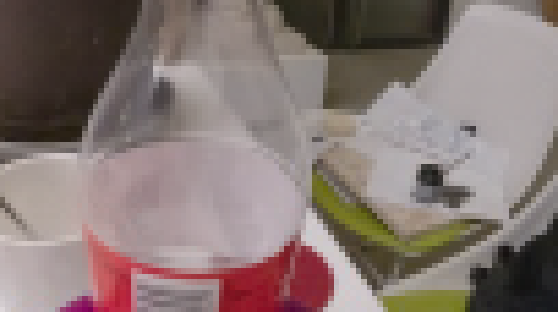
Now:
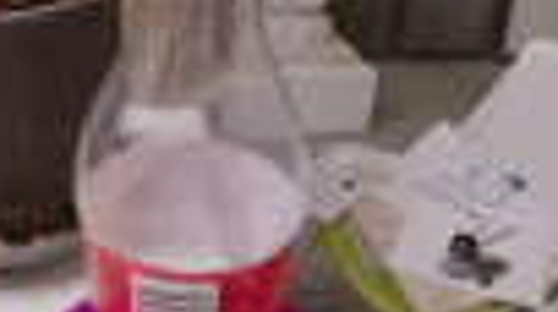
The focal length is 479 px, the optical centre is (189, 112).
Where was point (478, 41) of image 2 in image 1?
[421, 26]
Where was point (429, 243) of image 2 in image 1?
[398, 178]
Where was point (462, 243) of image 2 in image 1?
[428, 173]
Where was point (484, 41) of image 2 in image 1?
[426, 25]
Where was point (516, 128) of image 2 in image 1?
[464, 82]
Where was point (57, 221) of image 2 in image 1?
hidden
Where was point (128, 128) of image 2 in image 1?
moved
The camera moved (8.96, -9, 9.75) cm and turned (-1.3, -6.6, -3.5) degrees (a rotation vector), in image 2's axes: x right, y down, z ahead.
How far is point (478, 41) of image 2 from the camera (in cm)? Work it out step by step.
Match in image 1: (421, 26)
Lens distortion: too large to triangulate
Depth by eye ≈ 310.1 cm
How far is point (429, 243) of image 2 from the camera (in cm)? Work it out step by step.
Match in image 1: (398, 178)
Lens distortion: too large to triangulate
Depth by eye ≈ 75.8 cm
